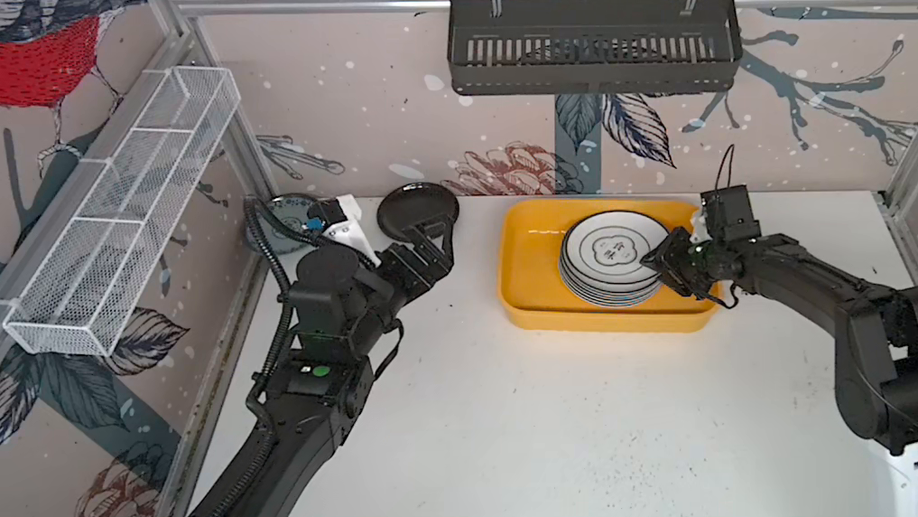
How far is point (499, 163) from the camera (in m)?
1.210
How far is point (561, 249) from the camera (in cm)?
108.5
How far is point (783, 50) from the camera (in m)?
1.039
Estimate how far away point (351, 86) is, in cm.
108.4
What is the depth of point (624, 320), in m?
1.013
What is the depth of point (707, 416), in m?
0.949
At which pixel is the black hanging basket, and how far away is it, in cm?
(548, 45), 107.6 cm
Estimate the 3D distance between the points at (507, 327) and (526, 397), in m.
0.119
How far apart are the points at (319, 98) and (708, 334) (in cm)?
74.5
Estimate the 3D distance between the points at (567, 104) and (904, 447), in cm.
74.0
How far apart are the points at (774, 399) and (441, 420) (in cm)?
49.0
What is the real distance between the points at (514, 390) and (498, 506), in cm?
17.0
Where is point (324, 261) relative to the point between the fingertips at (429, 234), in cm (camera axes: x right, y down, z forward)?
-6.4, 3.2, -18.8
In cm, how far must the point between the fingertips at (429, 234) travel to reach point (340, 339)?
22.4
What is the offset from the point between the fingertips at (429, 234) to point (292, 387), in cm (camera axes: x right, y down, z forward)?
-8.5, 14.6, -21.1
